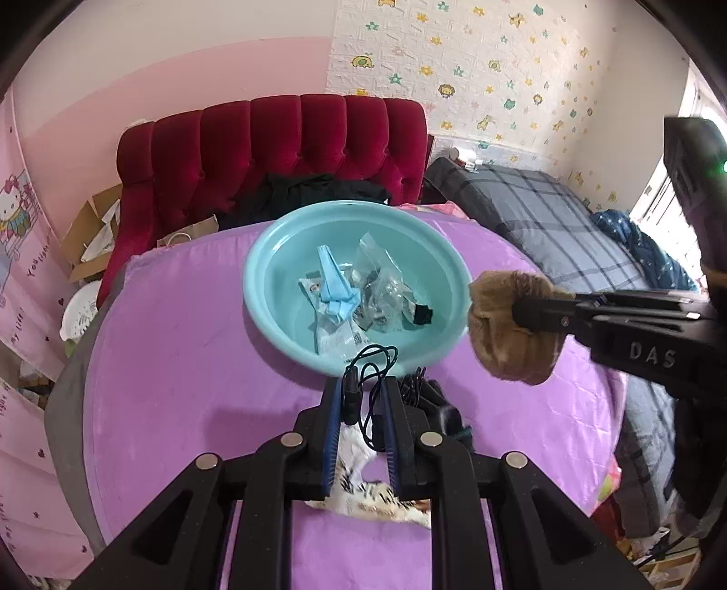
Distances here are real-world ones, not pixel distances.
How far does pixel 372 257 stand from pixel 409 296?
0.254 feet

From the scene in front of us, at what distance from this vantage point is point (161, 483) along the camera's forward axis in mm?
214

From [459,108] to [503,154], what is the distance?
17.78 inches

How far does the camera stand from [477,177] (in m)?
1.15

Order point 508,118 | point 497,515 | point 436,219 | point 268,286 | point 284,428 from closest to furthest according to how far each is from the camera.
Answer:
point 497,515 < point 284,428 < point 268,286 < point 436,219 < point 508,118

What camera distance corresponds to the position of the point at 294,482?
0.06 m

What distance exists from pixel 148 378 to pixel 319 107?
1.01m

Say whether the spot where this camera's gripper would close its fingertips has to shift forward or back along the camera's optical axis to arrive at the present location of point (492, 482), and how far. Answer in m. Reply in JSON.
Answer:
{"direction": "back", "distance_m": 0.070}

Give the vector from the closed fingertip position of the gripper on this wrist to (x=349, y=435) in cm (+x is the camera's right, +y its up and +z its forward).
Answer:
(-0.9, -8.7, 13.2)

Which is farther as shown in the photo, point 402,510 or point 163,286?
point 163,286

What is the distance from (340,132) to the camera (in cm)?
88.9

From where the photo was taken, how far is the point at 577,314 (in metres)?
0.10

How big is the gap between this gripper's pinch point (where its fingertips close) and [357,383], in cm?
0.3

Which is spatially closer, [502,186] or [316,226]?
[316,226]

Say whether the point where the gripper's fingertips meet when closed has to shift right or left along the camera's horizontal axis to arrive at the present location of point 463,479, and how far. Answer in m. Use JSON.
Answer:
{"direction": "right", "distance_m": 0.026}

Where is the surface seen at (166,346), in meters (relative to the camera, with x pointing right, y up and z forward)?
(-0.258, -0.044, 0.311)

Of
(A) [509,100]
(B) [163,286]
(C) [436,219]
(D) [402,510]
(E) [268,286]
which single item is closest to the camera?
(D) [402,510]

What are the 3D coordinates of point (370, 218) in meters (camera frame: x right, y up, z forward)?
(0.017, 0.143, 0.400)

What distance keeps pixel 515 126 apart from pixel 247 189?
1.52m

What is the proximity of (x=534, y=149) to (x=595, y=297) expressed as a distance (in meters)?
1.95

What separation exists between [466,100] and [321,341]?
1.42 metres

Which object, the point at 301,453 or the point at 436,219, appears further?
the point at 436,219

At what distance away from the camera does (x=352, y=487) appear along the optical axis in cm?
24.1

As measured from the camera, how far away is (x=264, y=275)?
319 mm

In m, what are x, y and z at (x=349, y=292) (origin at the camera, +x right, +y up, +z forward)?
(-0.011, 0.027, 0.345)

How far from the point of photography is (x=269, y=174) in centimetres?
80.0

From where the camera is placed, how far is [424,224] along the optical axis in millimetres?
380
